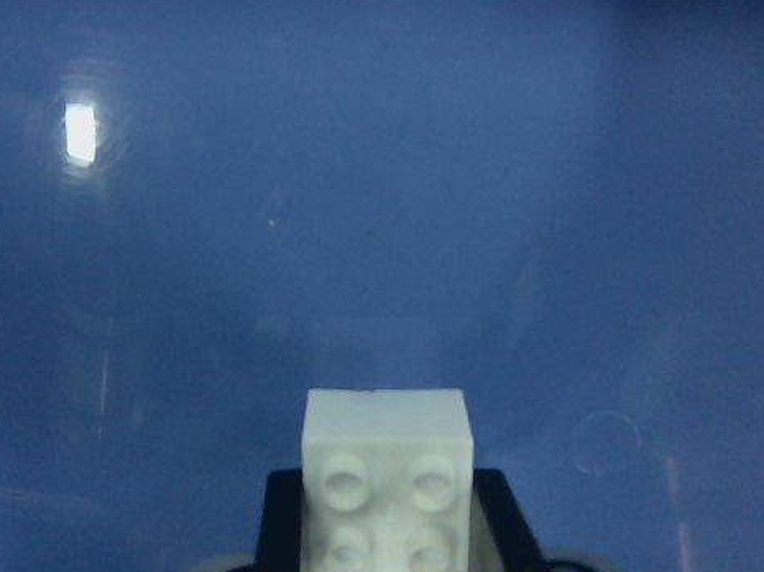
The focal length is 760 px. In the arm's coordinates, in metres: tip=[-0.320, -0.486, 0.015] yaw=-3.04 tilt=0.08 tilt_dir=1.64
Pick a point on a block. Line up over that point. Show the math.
Block: pixel (388, 454)
Spot straight below the gripper: (383, 517)
Offset right in the picture ≈ 0.000 m
Offset up in the picture ≈ 0.019 m
Picture right, in the arm's axes = (cos(yaw), sin(yaw)) = (cos(-3.04), sin(-3.04)) = (-0.995, -0.101)
Picture up, in the arm's axes = (-sin(yaw), cos(yaw)) = (0.101, -0.995)
Move = offset right · picture right + offset up · picture up = 0.000 · (-0.995, -0.101) + 0.019 · (0.101, -0.995) = (0.002, -0.019) m
Target = tip + move = (-0.320, -0.486) + (0.002, -0.019) = (-0.318, -0.505) m
Length of the move = √(0.002² + (-0.019)²) = 0.019 m
Lined up before the move (within 0.02 m)? 0.019 < 0.02, so yes
